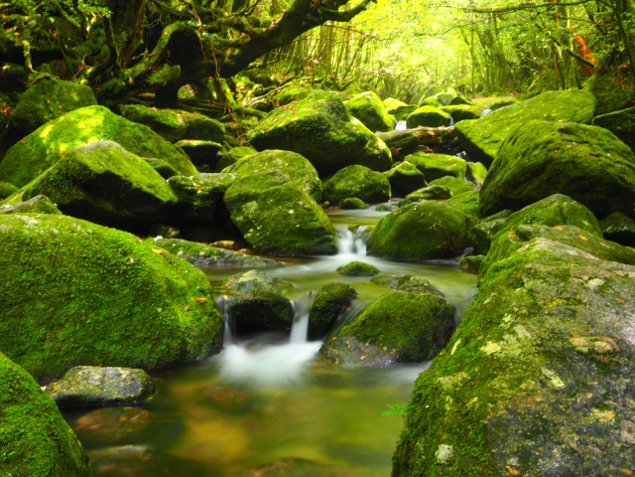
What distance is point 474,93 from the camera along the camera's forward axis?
121 feet

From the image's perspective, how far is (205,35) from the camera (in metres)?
11.9

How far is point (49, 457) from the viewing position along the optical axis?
2023 mm

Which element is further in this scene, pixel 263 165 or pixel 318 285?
pixel 263 165

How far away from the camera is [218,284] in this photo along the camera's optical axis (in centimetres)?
597

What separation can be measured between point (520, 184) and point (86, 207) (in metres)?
6.87

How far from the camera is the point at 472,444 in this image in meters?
1.59

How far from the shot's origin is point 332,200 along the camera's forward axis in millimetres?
13391

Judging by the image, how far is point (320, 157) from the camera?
44.8ft

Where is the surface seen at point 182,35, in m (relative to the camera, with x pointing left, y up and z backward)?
(3.95, 5.91, -13.32)

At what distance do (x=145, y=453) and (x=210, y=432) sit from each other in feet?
1.51

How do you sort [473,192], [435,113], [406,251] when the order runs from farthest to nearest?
1. [435,113]
2. [473,192]
3. [406,251]

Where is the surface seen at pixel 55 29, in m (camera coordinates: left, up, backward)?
(6.86, 5.46, -11.95)

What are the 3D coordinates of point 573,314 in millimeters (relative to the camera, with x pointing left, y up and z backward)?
(-1093, -323, -1947)

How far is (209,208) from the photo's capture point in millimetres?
8398

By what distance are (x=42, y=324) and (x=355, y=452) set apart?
268cm

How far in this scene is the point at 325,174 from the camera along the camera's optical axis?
14.5 meters

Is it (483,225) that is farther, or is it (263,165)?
(263,165)

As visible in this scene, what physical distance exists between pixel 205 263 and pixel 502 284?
5580 mm

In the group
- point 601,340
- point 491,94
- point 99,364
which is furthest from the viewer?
point 491,94

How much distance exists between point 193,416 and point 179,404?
200mm

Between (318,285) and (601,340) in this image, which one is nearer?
(601,340)

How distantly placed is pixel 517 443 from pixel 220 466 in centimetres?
193
